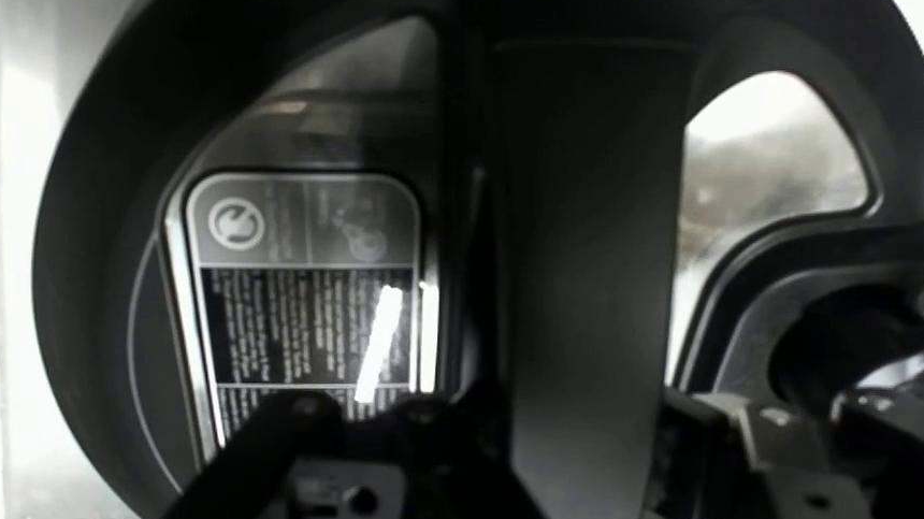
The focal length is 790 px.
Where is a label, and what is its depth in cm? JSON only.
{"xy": [305, 240], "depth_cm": 15.8}
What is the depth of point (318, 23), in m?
0.138
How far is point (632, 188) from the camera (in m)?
0.125
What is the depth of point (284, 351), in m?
0.167
